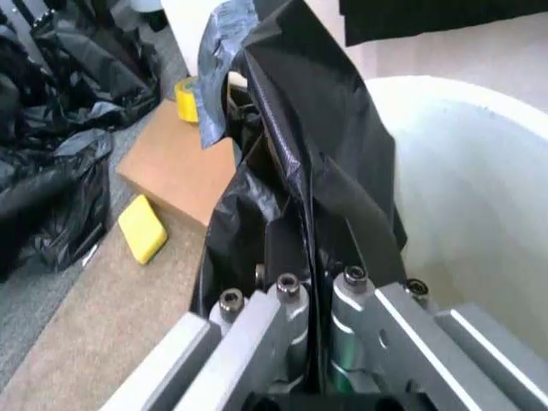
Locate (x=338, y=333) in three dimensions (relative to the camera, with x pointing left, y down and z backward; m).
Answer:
(-0.023, 0.032, -0.093)

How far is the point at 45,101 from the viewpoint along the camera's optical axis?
0.77 m

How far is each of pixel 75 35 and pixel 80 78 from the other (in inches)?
3.11

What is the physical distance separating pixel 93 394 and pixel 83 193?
0.38 m

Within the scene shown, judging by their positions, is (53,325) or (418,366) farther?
(53,325)

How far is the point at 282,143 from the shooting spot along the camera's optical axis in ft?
0.40

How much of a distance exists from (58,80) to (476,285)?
0.96 meters

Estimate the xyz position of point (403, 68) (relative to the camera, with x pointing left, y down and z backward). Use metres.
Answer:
(-0.205, -0.160, -0.423)

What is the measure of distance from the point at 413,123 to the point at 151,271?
0.48m

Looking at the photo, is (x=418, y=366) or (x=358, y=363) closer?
(x=418, y=366)

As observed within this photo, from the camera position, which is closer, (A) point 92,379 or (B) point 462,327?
(B) point 462,327

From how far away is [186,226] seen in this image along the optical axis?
0.56m

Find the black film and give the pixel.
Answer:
(312,154)

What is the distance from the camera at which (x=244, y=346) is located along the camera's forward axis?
6.9cm

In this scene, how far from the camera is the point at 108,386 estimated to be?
1.466ft

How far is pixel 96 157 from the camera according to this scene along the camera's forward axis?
723 mm

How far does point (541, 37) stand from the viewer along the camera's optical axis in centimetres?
31.9

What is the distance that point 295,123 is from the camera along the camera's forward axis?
0.13 m
